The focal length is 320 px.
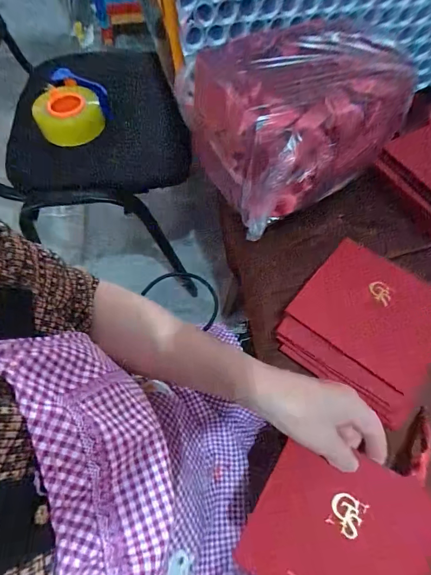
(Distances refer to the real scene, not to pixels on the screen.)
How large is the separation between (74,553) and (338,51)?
1.735ft

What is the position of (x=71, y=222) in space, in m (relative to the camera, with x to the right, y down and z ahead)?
(-0.525, -0.236, 1.179)

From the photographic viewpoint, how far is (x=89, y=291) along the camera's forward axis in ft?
1.024

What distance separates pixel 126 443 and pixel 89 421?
0.096 feet

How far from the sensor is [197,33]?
18.02 inches

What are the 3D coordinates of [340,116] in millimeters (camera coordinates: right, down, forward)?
(138, -189, 357)

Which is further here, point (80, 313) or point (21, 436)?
point (80, 313)

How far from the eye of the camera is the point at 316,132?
351 millimetres

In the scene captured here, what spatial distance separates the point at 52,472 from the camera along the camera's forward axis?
7.04 inches

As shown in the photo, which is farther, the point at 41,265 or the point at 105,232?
the point at 105,232

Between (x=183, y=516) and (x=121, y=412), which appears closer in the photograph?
(x=121, y=412)

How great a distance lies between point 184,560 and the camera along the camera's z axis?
302mm

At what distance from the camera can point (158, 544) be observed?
7.47 inches

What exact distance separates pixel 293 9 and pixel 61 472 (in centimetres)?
58.0

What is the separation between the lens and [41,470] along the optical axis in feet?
0.573

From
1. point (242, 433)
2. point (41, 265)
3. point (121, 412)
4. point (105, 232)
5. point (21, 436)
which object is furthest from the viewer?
point (105, 232)

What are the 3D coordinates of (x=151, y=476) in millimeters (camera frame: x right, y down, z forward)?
(-42, 126, 215)

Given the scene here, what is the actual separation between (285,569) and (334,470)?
9.3cm

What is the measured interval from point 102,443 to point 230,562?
0.806 feet

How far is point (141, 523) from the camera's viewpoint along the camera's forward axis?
0.656 feet

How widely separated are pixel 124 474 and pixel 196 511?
0.531ft

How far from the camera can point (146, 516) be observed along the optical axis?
0.202 metres

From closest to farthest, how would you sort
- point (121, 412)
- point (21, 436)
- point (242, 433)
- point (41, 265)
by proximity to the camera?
point (21, 436)
point (121, 412)
point (41, 265)
point (242, 433)
